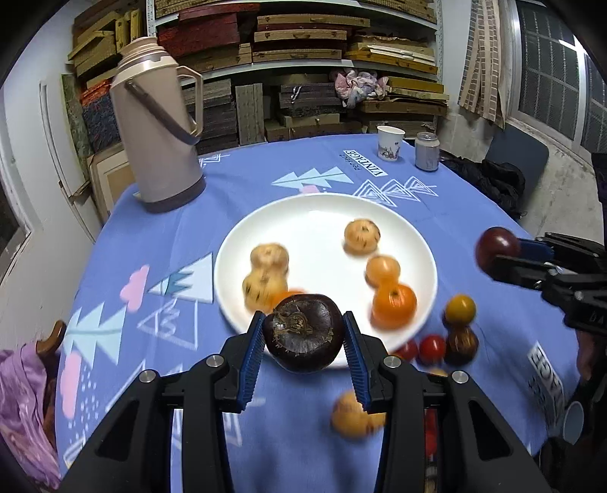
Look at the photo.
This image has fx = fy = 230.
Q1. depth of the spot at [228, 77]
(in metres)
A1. 1.000 m

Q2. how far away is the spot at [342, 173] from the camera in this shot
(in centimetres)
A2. 48.7 cm

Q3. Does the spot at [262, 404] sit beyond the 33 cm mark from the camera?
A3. Nope

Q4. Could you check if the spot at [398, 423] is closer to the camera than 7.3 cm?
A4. Yep

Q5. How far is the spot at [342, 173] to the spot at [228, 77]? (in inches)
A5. 44.5 in

